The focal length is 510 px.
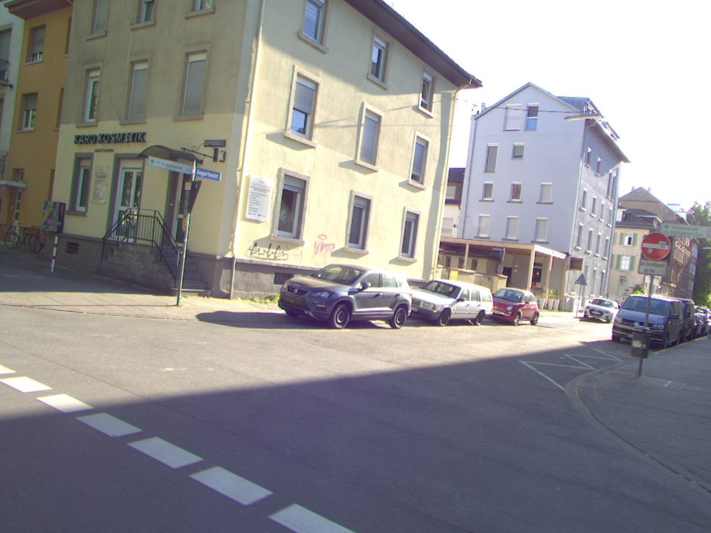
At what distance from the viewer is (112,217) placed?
55.8ft

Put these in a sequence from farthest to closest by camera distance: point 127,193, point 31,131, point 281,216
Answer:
point 31,131 → point 127,193 → point 281,216

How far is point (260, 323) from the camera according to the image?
1196 cm

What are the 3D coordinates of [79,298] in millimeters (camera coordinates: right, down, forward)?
(-5997, 662, 11426)

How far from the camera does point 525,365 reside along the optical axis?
10.7 meters

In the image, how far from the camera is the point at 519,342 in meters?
15.2

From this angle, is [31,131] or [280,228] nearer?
[280,228]

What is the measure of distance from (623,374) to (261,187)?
10511mm

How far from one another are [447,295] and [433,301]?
1.07 metres

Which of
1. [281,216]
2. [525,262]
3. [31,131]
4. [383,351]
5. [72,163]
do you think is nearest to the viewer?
[383,351]

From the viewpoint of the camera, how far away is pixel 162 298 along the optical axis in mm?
12844

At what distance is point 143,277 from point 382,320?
646cm

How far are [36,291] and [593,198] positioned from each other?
39.4 m

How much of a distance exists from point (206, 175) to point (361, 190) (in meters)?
7.17

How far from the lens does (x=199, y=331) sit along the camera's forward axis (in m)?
9.83

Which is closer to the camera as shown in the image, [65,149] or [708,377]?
[708,377]

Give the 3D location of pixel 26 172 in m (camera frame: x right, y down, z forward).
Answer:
(-13.65, -3.77, 22.00)

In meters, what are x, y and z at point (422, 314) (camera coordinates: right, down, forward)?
(2.25, 1.54, 16.89)

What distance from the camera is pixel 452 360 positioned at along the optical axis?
32.8 ft

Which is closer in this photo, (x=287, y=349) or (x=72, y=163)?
(x=287, y=349)

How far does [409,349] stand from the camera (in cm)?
1066

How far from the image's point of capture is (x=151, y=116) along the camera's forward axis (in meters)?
16.0

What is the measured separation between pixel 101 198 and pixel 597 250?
39.2 meters
